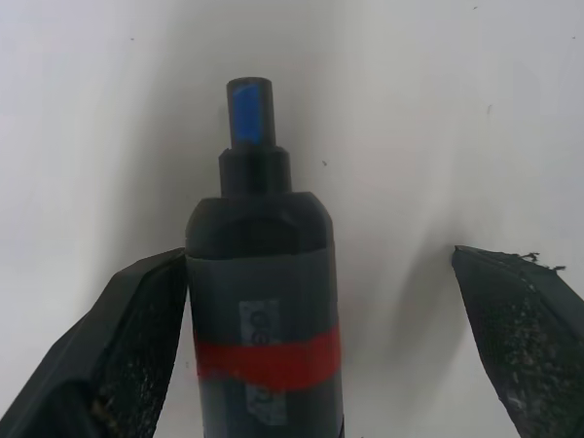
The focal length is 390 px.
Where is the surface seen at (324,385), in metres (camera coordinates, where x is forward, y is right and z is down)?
(0.080, 0.007, 0.035)

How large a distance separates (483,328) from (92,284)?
0.099m

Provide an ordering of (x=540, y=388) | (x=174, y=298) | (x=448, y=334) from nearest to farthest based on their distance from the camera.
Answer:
(x=540, y=388)
(x=174, y=298)
(x=448, y=334)

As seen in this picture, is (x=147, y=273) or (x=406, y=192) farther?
(x=406, y=192)

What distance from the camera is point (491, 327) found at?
82mm

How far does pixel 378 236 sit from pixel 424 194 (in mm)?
17

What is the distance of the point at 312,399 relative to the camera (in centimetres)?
7.8

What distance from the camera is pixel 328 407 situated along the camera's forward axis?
8.1 cm

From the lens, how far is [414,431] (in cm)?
10.9

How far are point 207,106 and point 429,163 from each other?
6.1cm

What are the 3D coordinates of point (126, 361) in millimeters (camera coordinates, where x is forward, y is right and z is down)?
(64, -28, 24)

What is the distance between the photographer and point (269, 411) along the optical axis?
0.245 feet

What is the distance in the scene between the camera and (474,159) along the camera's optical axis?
0.343 feet

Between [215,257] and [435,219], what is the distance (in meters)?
0.063

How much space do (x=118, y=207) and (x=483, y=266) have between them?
0.299ft

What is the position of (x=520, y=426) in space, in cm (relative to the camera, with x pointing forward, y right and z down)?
(7.2, 4.4, 4.0)

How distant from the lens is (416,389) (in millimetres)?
109

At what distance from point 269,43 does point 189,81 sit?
23 millimetres

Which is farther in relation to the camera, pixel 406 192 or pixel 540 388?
pixel 406 192

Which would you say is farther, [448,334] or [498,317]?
[448,334]

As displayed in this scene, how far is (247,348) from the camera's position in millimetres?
74

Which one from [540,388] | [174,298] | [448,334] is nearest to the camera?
[540,388]

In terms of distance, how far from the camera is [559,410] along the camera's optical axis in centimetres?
6.2
